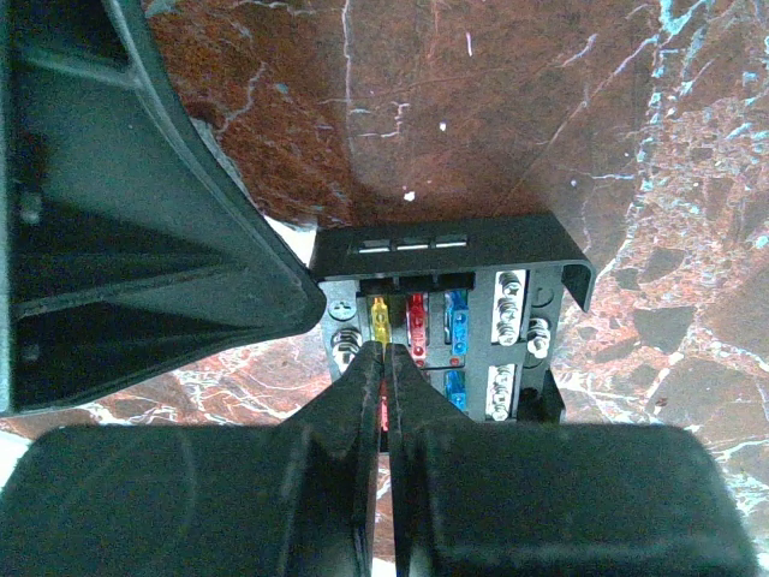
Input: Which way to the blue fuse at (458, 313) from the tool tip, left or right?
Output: right
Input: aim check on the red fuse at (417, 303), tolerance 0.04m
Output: yes
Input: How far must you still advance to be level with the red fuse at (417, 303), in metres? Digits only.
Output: 0.012
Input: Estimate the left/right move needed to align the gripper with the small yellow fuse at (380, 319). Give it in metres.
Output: 0.003 right
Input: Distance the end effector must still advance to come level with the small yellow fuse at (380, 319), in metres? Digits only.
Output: 0.007
